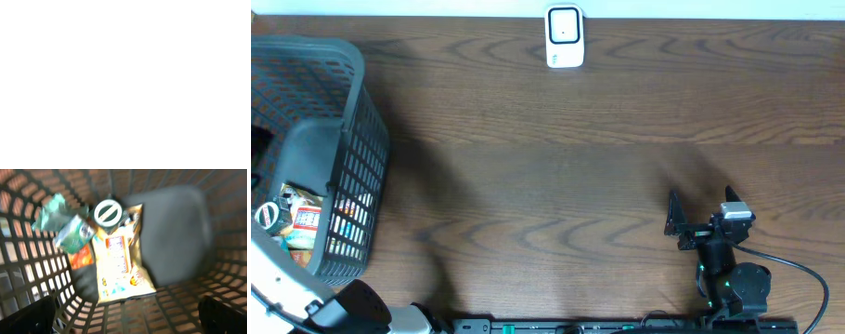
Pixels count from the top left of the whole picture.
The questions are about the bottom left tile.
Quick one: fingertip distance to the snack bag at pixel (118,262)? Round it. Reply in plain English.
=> The straight-line distance between the gripper tips and the snack bag at pixel (118,262) is 22cm.
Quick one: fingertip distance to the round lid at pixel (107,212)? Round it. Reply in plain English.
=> The straight-line distance between the gripper tips and the round lid at pixel (107,212) is 25cm.
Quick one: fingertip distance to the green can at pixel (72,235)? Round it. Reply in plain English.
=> The straight-line distance between the gripper tips and the green can at pixel (72,235) is 22cm.
